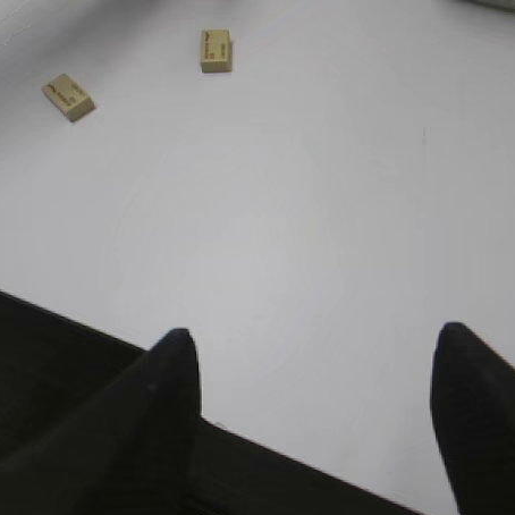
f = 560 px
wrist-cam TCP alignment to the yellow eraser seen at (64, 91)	left: 6.9 inches, up: 0.5 inches
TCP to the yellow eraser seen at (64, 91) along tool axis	12.5 inches
